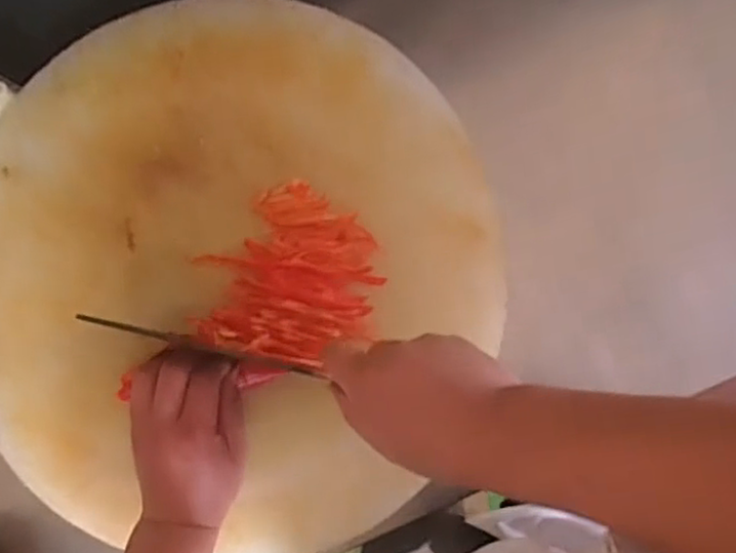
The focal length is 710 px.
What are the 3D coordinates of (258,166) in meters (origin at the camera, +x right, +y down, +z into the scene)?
(-0.091, -0.089, 0.588)

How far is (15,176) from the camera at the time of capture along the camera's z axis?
1.951 feet

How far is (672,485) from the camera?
1.112 ft

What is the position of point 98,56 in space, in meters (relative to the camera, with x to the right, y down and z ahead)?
(-0.229, -0.186, 0.598)

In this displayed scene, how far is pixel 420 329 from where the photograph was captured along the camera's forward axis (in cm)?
57.6

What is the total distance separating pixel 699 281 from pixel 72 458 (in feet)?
1.781

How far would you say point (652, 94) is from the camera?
0.670 meters

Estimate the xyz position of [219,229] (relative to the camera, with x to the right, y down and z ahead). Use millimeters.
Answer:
(-124, -39, 584)

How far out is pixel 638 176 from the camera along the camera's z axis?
0.646 metres

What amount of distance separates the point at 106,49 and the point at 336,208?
0.238m

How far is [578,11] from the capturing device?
702 millimetres

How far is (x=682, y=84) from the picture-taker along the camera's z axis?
2.214 ft

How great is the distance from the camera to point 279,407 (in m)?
0.574

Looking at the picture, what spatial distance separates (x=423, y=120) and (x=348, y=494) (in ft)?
0.996

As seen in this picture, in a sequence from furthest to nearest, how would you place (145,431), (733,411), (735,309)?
(735,309) > (145,431) > (733,411)

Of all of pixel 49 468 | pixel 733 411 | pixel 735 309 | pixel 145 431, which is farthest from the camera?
pixel 735 309

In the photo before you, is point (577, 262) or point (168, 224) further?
point (577, 262)

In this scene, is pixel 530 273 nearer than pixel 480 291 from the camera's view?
No

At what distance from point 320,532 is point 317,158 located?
303mm

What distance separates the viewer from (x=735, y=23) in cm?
69.5

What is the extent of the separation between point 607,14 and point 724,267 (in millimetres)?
249

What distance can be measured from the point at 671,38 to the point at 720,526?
498 millimetres

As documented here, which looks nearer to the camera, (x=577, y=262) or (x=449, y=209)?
(x=449, y=209)
